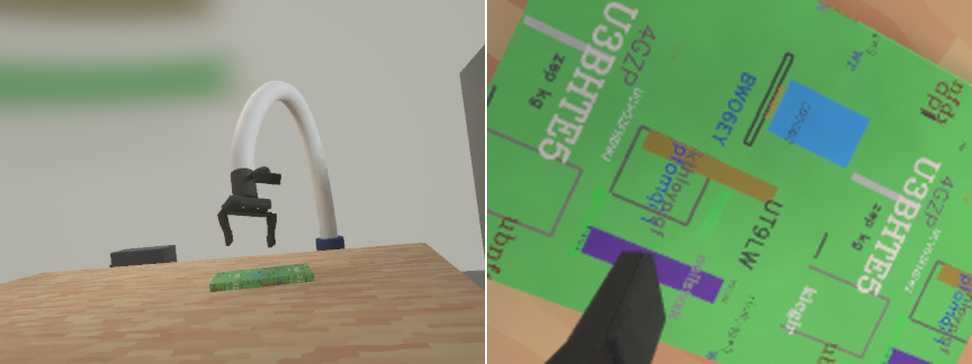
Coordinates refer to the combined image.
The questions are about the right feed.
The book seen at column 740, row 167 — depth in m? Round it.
0.18

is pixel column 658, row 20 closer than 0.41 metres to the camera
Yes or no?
yes

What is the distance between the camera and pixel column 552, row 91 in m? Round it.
0.17

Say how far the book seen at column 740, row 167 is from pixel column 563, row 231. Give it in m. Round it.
0.06

